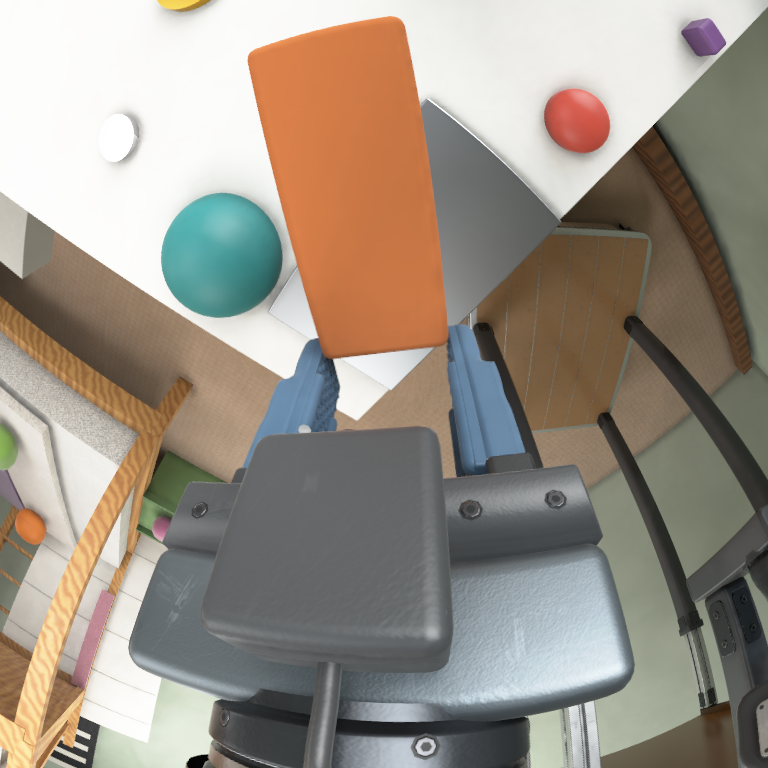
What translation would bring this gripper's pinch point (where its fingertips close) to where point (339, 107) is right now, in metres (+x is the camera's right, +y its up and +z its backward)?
(-0.016, 0.070, 0.075)

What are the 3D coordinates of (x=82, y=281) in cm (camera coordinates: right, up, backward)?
(-123.3, 41.9, -105.1)

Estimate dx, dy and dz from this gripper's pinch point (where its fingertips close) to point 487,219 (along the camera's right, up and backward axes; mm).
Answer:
(75, 113, -85)

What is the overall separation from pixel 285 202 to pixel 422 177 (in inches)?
1.74

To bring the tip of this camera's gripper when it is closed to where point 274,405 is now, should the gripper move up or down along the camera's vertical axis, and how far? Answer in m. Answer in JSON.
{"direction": "down", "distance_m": 0.019}

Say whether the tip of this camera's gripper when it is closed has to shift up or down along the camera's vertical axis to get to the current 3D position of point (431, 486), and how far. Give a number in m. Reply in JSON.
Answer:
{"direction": "down", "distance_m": 0.025}

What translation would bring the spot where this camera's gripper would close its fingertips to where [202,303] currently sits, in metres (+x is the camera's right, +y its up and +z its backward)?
(-0.143, 0.051, -0.088)

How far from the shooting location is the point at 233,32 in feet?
0.507

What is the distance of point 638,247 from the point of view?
793 millimetres

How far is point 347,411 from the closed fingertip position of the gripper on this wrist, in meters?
0.225

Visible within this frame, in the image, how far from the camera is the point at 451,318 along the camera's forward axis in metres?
0.297

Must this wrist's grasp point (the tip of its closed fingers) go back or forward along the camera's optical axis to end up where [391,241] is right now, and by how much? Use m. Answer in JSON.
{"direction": "back", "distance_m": 0.048}

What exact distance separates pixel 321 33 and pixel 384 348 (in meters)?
0.113

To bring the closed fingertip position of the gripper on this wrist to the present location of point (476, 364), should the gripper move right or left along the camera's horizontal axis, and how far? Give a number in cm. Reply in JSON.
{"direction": "right", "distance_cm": 2.9}

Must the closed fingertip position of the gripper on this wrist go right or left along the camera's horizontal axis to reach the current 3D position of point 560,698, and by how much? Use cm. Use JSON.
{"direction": "right", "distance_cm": 2.4}

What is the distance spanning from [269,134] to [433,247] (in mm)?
65

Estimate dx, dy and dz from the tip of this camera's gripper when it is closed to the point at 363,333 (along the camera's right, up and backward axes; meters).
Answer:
(-0.010, 0.007, 0.027)

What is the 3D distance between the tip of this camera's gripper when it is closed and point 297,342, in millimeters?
188

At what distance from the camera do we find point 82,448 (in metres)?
0.938

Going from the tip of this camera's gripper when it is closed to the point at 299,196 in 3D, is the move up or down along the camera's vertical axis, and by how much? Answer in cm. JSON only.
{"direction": "up", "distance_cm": 4.8}
